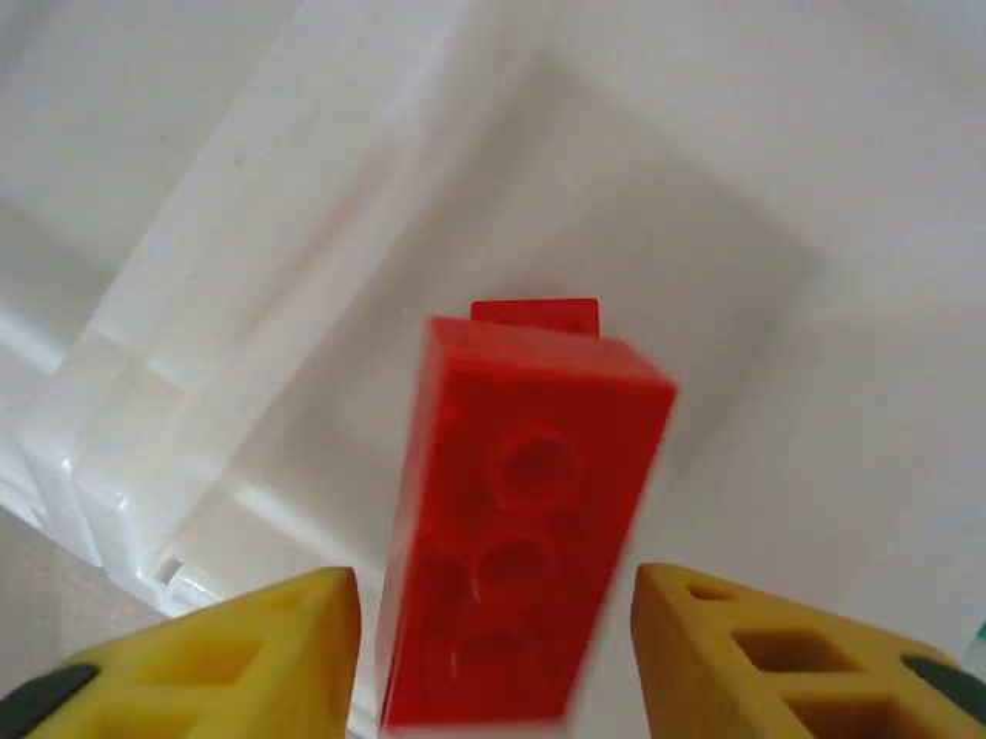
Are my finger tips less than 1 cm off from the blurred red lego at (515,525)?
no
